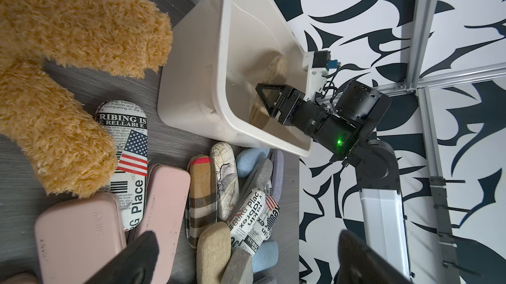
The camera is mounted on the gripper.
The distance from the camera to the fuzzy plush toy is fifteen centimetres.
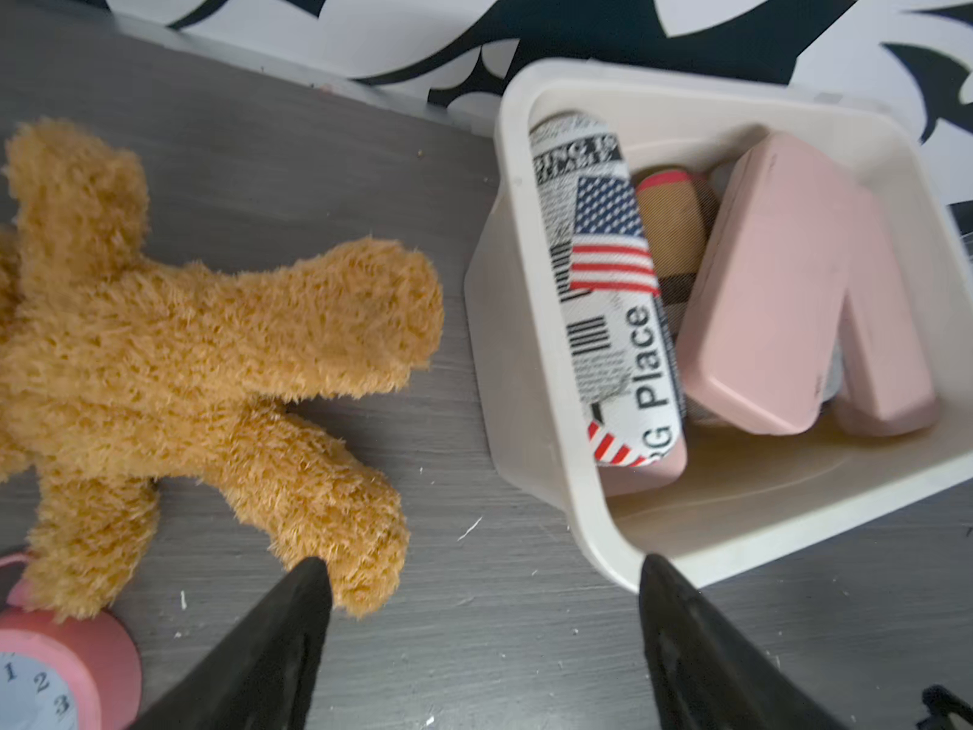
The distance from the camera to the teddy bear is eighteen centimetres.
